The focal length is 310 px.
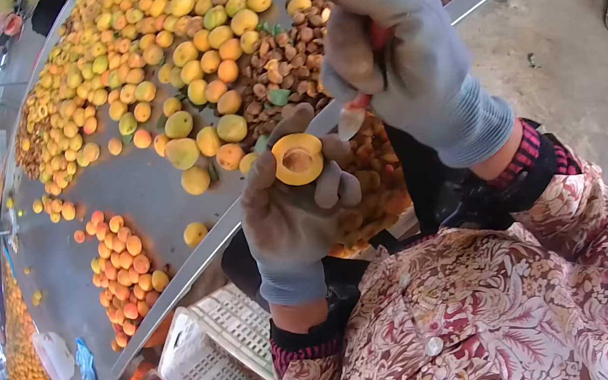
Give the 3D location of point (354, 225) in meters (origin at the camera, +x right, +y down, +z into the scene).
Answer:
(0.096, 0.067, 0.570)

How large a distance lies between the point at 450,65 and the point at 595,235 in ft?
0.55

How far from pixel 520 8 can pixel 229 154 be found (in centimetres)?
87.5

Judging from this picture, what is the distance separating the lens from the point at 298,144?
245 millimetres

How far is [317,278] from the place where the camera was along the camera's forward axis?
0.888ft

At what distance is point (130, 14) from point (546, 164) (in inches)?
27.98

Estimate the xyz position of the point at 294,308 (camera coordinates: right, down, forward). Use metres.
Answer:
(-0.011, 0.107, 0.264)

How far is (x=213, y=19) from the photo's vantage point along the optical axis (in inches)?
16.79

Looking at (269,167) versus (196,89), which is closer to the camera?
(269,167)

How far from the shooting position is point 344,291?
1.042 ft

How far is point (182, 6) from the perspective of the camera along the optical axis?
44.7cm

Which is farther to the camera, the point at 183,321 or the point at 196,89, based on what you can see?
the point at 183,321

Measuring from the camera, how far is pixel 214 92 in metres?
0.44

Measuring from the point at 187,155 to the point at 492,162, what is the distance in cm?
39.8

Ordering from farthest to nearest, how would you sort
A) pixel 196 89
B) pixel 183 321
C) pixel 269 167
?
pixel 183 321 > pixel 196 89 > pixel 269 167

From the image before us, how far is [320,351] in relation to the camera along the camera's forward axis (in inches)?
10.38

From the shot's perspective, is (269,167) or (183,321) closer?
(269,167)

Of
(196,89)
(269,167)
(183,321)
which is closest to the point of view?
(269,167)

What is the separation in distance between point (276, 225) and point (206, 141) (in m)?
0.25

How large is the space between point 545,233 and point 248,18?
1.529ft

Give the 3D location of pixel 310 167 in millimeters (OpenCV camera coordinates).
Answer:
(5, -18, 244)

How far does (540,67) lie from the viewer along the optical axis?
1.955 feet

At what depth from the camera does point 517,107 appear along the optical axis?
0.64 meters
